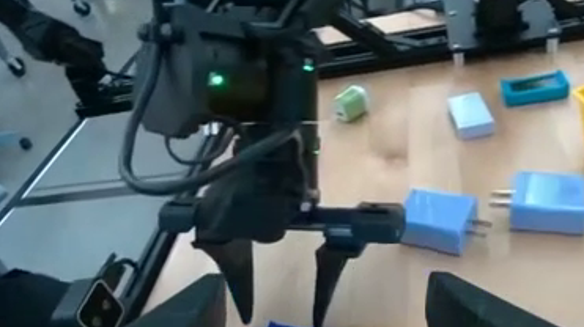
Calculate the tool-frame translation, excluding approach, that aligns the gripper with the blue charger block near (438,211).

11.4 cm to the right / 9.2 cm down

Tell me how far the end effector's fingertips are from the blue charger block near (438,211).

32.9 cm

